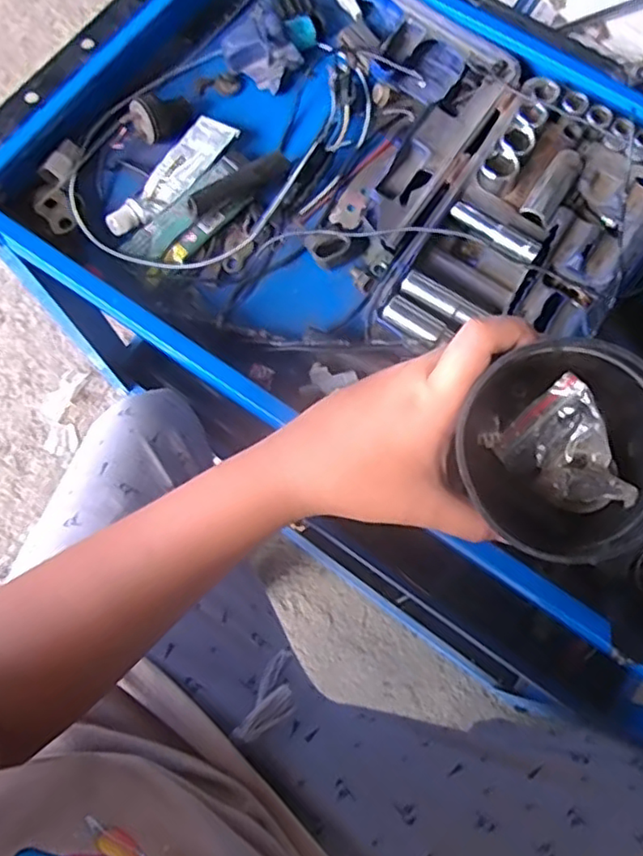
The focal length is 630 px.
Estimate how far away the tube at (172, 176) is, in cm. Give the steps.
Edges: (223, 123), (116, 237)
Actual span ≈ 11.4 cm
Apparent span = sqrt((223 - 116)^2 + (237 - 123)^2) = 156 px
Distance = focal length * actual span / apparent span = 630 * 11.4 / 156 = 46.0 cm
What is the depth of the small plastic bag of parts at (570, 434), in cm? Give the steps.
Edges: (539, 395), (628, 508)
Actual span ≈ 7.6 cm
Apparent span = sqrt((628 - 539)^2 + (508 - 395)^2) = 144 px
Distance = focal length * actual span / apparent span = 630 * 7.6 / 144 = 33.2 cm
